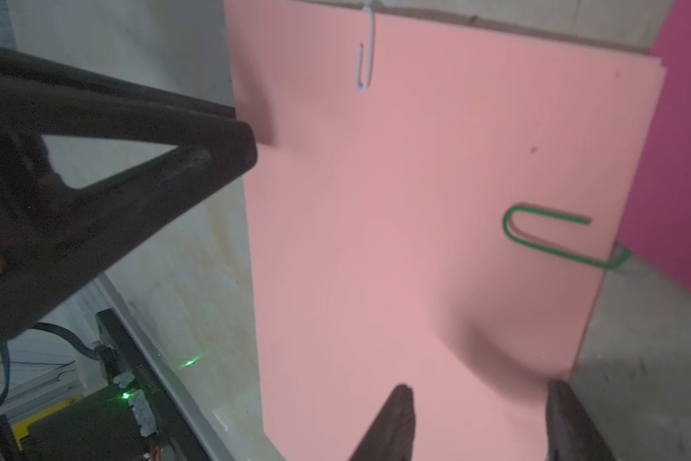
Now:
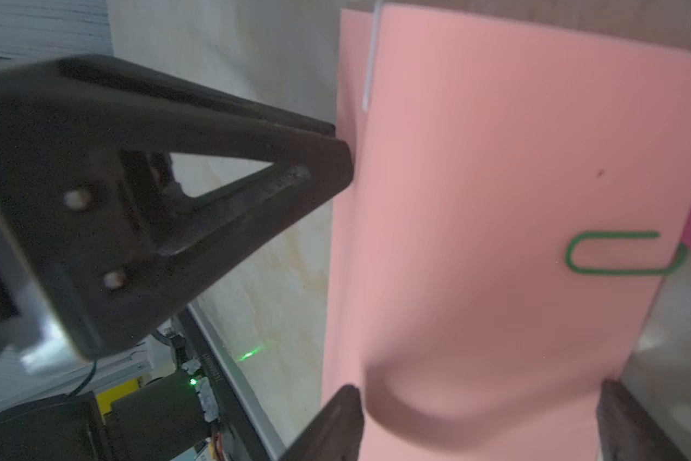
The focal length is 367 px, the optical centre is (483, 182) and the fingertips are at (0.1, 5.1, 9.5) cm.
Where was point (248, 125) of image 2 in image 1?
[136, 107]
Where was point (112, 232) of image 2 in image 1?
out of view
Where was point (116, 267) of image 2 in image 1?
out of view
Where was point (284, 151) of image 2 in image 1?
[179, 132]
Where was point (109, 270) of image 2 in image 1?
out of view
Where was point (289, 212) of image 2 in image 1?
[189, 193]
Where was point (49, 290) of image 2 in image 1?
out of view
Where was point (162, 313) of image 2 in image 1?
[50, 300]
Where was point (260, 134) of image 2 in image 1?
[151, 116]
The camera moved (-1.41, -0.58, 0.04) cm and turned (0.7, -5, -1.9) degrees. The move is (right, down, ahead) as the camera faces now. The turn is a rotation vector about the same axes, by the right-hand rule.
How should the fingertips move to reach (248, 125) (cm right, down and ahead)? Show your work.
Same point in image 1: (136, 107)
Lens distortion: small
Without the rotation = (136, 107) rotated by (-0.7, 5, 1.9) degrees = (195, 107)
Disparity in x = 195 - 248 = -53 px
Pixels from centre = 195 - 483 = -288 px
Depth = (focal length * move right - pixels from centre * move ahead) / disparity = (367 * (-1.41) - (-288) * 0.04) / (-53) = (-517.47 - (-11.52)) / (-53) = -505.95 / (-53) = 9.5 cm
Right of the camera = (x - centre x) * depth / focal length = (248 - 483) * 9.5 / 367 = -6.1 cm
Down from the camera = (y - centre y) * depth / focal length = (125 - 182) * 9.5 / 367 = -1.5 cm
From the fingertips = (right, down, depth) - fingertips = (-6.1, -1.5, 9.5) - (0.1, 5.1, 9.5) = (-6.2, -6.6, 0.0) cm
Between the fingers? no
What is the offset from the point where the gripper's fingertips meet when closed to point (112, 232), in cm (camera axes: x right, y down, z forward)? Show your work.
Same point in image 1: out of view, so can't triangulate
Estimated depth ~ 8.5 cm
Right of the camera ~ -8.6 cm
Down from the camera ~ 1.0 cm
From the fingertips = (right, down, depth) - fingertips = (-8.6, 1.0, 8.5) - (0.1, 5.1, 9.5) = (-8.7, -4.1, -1.0) cm
Between the fingers? no
